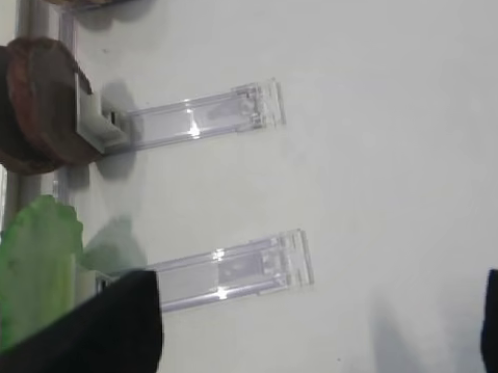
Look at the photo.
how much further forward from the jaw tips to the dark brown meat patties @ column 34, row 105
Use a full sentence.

The forward offset of the dark brown meat patties @ column 34, row 105 from the gripper's fingertips along the gripper's axis is 200 mm.

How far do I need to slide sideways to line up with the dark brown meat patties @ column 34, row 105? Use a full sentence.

The left/right displacement of the dark brown meat patties @ column 34, row 105 relative to the tool tip is 170 mm to the left.

